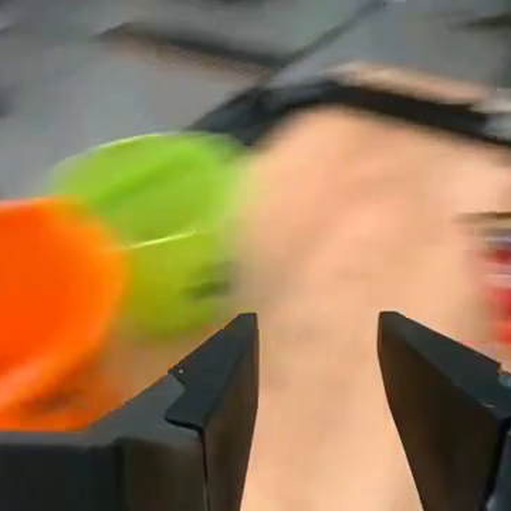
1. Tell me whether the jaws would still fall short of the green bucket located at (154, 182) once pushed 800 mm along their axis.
No.
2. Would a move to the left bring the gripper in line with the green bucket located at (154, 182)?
Yes.
